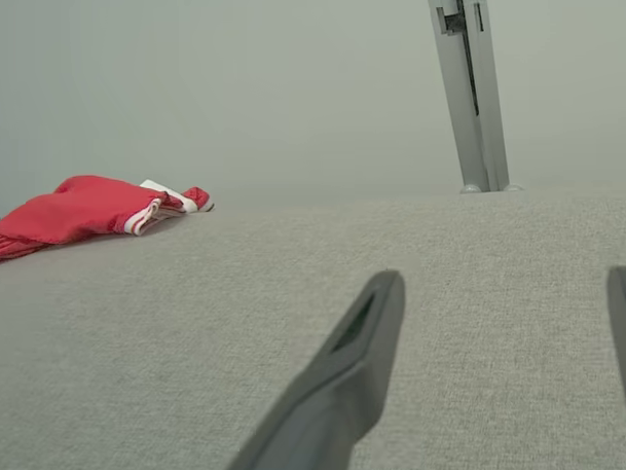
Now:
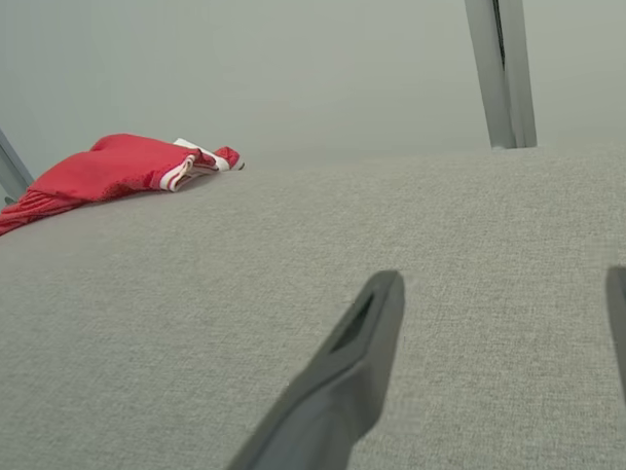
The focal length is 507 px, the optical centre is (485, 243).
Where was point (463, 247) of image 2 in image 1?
[425, 297]
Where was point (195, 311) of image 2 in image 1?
[151, 365]
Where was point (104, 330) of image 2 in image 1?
[56, 385]
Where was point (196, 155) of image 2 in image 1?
[163, 198]
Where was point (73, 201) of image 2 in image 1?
[34, 244]
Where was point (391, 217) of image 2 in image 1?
[355, 265]
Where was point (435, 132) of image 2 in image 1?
[408, 171]
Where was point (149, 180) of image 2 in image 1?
[113, 223]
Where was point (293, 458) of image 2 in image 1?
on the gripper
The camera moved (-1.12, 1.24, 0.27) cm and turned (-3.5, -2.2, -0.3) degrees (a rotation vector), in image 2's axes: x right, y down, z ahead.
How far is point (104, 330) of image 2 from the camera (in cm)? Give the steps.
In image 1: (56, 385)
Lens distortion: too large to triangulate
Estimated depth ≈ 31.6 cm
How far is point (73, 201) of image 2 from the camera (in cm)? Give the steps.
In image 1: (34, 244)
Lens distortion: too large to triangulate
Estimated depth ≈ 52.7 cm
